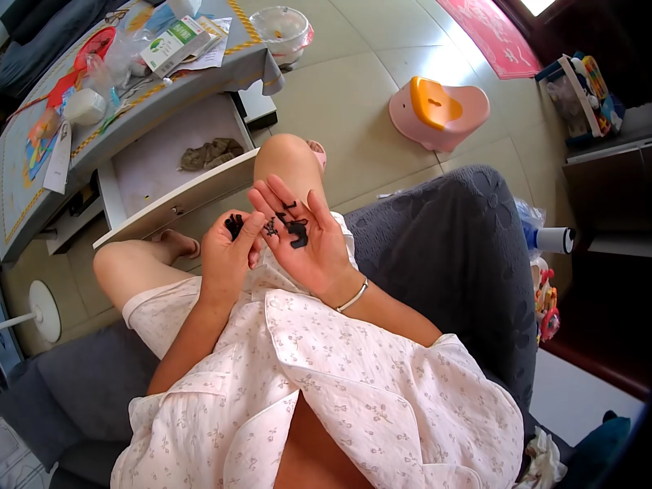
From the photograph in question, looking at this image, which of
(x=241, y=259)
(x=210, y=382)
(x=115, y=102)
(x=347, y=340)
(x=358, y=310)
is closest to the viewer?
(x=210, y=382)

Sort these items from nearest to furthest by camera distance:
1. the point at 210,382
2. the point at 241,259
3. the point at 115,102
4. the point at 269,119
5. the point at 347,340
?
the point at 210,382 < the point at 347,340 < the point at 241,259 < the point at 115,102 < the point at 269,119

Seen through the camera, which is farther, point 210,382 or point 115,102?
point 115,102

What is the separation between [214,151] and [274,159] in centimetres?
34.5

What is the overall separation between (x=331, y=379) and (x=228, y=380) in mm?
103

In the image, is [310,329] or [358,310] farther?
[358,310]

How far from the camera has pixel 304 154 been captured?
0.41 metres

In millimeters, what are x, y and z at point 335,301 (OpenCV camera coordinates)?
(14, 74, 323)

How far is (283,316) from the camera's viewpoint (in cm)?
27.1

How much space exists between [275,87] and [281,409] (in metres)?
0.71

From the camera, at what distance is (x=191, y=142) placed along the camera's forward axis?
671 mm

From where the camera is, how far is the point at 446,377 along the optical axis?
7.81 inches

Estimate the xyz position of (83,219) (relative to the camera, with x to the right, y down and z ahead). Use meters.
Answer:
(-0.992, -0.102, 0.667)

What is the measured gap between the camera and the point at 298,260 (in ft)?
1.05

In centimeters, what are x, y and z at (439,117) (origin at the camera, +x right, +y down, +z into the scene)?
(44.9, -47.6, 80.5)

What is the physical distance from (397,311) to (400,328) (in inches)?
0.97

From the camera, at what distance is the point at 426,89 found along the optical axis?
2.552ft

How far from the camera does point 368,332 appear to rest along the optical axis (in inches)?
10.14

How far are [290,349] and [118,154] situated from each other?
35.61 inches

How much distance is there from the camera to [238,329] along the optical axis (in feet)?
0.93

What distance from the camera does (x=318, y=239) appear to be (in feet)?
1.06

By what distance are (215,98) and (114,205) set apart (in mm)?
471
